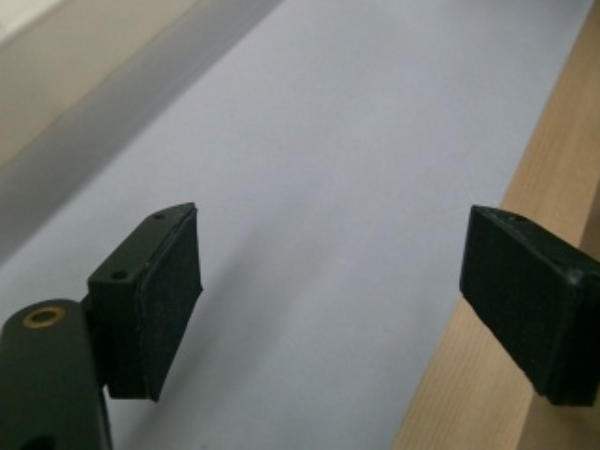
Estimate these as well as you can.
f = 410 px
Is the spot at (209, 344) or is the spot at (501, 349) the farther one from the camera? Answer: the spot at (501, 349)
Estimate the camera's range to the spot at (334, 19). Report lengths in centimeters. Answer: about 19.3 centimeters
How much larger is the depth of the spot at (278, 40) than that of the spot at (400, 387) (centimeters)? Answer: about 3.7 centimeters
Between the spot at (209, 344) and the spot at (400, 387), what's the distance (centimeters)? Answer: about 6.9 centimeters
Checking: how far is the spot at (72, 158) from my camera right now (centimeters)? Answer: about 14.2 centimeters
Distance between the spot at (278, 40) and the spot at (107, 23) please
Report lengths in centimeters. Answer: about 7.7 centimeters
the spot at (107, 23) further than 20 centimeters from cam Answer: no
